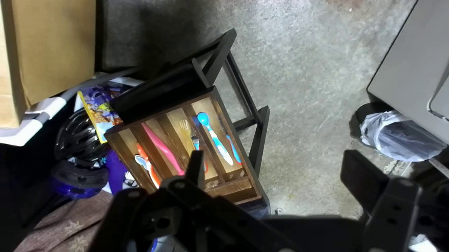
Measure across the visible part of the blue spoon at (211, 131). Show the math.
Real span: about 15.9 cm
Opposite edges: (199, 112), (233, 164)
Apparent span = sqrt((233 - 199)^2 + (164 - 112)^2) = 62 px
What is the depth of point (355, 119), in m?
1.33
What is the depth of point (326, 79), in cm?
124.8
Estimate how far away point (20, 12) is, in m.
0.51
